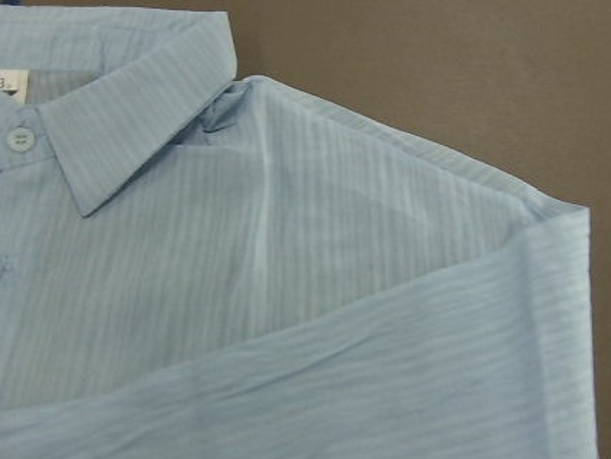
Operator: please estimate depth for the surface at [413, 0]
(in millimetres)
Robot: 358 millimetres, roughly.
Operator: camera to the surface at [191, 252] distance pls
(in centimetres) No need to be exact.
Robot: Maybe 32 centimetres.
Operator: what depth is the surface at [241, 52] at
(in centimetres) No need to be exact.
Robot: 35 centimetres or so.
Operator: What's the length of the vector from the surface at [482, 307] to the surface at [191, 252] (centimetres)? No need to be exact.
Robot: ~14 centimetres
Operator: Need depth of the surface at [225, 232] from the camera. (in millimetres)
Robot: The camera is 320 millimetres from the surface at [225, 232].
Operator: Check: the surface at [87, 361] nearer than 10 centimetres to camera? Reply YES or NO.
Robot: NO.
